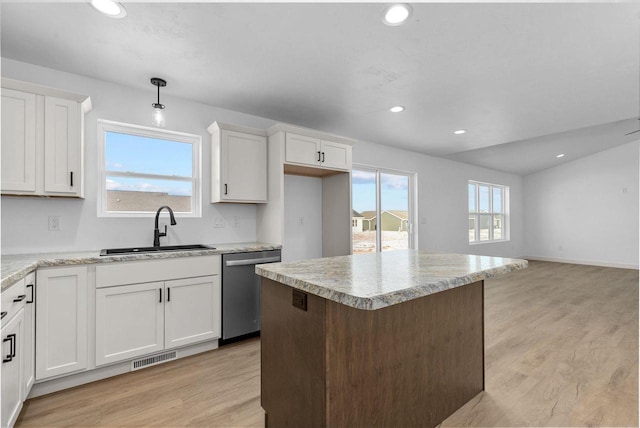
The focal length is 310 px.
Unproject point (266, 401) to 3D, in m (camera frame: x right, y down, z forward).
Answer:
(-0.29, 1.03, 1.71)

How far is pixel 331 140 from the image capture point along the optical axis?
11.7 feet

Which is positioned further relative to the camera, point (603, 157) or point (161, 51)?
point (603, 157)

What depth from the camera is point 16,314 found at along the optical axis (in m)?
1.69

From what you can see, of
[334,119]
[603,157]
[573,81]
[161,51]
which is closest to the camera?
[161,51]

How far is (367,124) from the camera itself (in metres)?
3.95

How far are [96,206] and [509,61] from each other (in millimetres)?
3586

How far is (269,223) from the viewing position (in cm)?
335

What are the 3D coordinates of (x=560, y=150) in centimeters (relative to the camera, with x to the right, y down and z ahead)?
(517, -137, 669)

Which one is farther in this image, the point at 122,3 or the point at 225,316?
the point at 225,316

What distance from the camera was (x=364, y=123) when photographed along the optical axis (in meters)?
3.91

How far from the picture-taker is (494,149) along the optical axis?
589cm

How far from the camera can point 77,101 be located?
2305 millimetres

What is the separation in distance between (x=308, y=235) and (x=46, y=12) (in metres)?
3.02

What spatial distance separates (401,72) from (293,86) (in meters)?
0.95

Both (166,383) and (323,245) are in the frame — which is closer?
(166,383)

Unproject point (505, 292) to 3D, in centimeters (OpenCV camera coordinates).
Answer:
(291, 123, 488)

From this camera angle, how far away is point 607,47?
2.24 m

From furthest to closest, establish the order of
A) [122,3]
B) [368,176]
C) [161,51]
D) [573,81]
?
[368,176]
[573,81]
[161,51]
[122,3]

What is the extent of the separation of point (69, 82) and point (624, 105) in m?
5.41

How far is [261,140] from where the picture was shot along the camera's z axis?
3324mm

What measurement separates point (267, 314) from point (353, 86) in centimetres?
215

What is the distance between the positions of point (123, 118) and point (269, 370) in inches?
99.4
